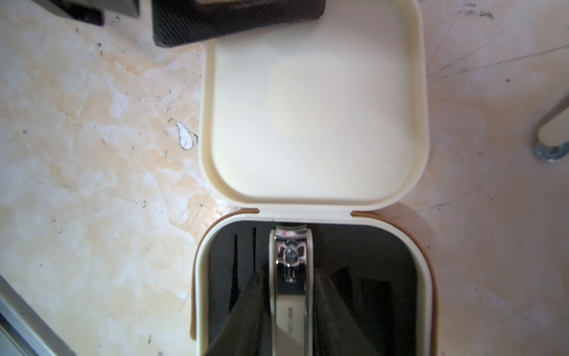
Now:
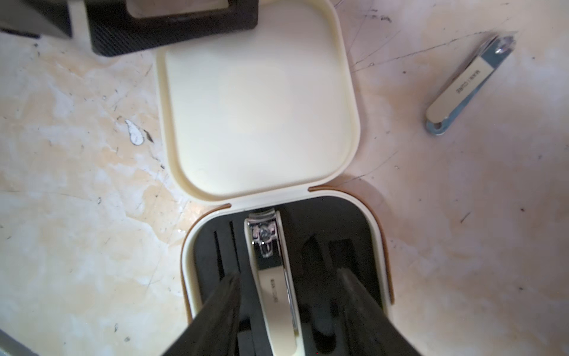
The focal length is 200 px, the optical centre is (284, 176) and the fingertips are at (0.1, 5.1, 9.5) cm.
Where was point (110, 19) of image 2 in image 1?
[174, 4]
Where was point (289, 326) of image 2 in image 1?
out of view
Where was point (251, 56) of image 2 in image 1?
[312, 52]
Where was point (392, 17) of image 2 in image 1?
[495, 13]
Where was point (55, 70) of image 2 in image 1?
[114, 69]
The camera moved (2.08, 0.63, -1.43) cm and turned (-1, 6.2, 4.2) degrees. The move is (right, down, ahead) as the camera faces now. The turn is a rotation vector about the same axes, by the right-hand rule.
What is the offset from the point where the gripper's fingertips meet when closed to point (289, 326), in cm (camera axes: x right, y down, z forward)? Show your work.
Same point in image 1: out of view, so can't triangulate
Depth ≈ 11.4 cm
Right of the camera ≈ 0.3 cm
Down from the camera ≈ 8.0 cm
Offset = (right, down, depth) - fingertips = (0.3, 8.0, 11.4) - (0.1, 5.1, 9.5) = (0.2, 2.9, 1.9) cm
Is that point where the fingertips would close? no
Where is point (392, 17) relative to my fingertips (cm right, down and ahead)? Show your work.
Same point in image 1: (495, 13)
Lens distortion: small
With the camera's turn undone = (495, 13) rotated by (1, -6.2, -4.2) degrees = (445, 10)
Shift in x = 445 - 392 = 53 px
Pixels from centre = 445 - 284 = 161 px
Depth = (focal length × move right - pixels from centre × move ahead) / shift = (200 × 2.08 - 161 × (-1.43)) / 53 = (416 - (-230.23)) / 53 = 646.23 / 53 = 12.2 cm
Right of the camera ≈ 6.6 cm
Down from the camera ≈ -9.0 cm
Offset = (right, down, depth) - fingertips = (6.6, -9.0, 12.2) - (0.1, 5.1, 9.5) = (6.5, -14.1, 2.7) cm
Is that point where the fingertips would close? no
